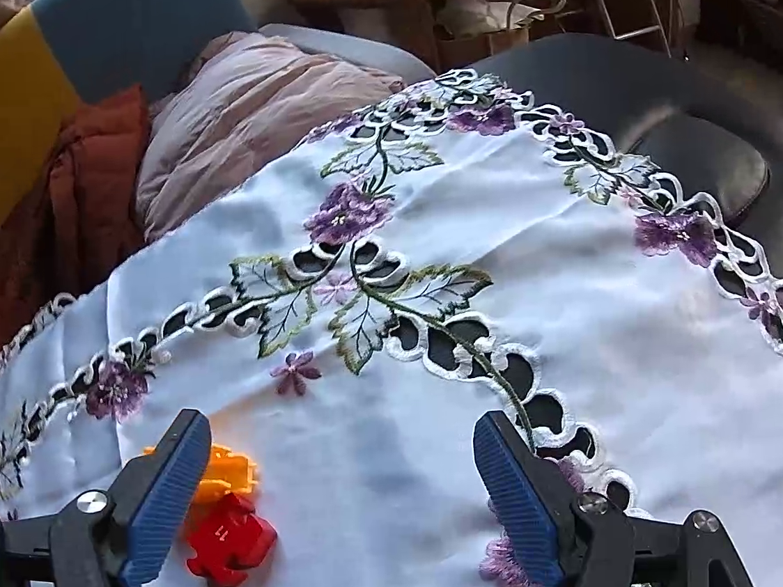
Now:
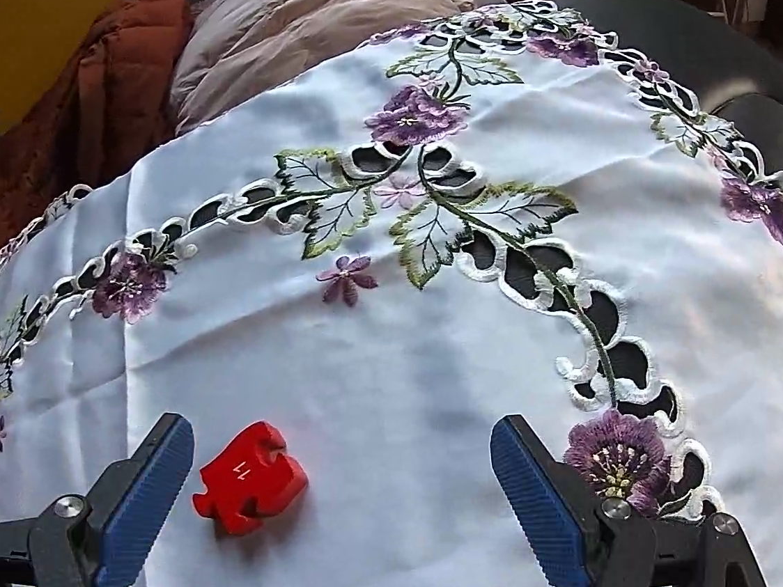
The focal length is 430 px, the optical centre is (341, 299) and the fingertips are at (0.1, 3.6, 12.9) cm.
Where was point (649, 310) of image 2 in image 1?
[563, 362]
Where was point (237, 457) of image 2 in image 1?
[217, 522]
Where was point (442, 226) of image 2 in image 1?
[372, 316]
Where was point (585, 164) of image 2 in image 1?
[499, 235]
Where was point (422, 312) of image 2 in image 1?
[359, 395]
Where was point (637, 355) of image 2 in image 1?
[552, 405]
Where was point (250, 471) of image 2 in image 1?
[229, 532]
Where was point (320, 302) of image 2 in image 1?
[275, 395]
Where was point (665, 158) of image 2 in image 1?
[577, 212]
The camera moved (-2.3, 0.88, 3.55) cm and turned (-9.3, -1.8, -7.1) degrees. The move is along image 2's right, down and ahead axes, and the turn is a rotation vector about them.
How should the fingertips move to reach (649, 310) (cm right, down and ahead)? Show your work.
In image 1: (563, 362)
Lens distortion: too large to triangulate
Estimated depth ≈ 15.1 cm
Right of the camera ≈ 13.4 cm
Down from the camera ≈ 0.4 cm
Offset = (right, down, depth) − fingertips = (13.4, 0.4, 15.1) − (0.1, 3.6, 12.9) = (13.3, -3.2, 2.2) cm
Between the fingers? no
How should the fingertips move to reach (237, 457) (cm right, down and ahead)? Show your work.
In image 1: (217, 522)
Lens distortion: too large to triangulate
Estimated depth ≈ 16.0 cm
Right of the camera ≈ -4.1 cm
Down from the camera ≈ 6.3 cm
Offset = (right, down, depth) − fingertips = (-4.1, 6.3, 16.0) − (0.1, 3.6, 12.9) = (-4.2, 2.7, 3.1) cm
Between the fingers? no
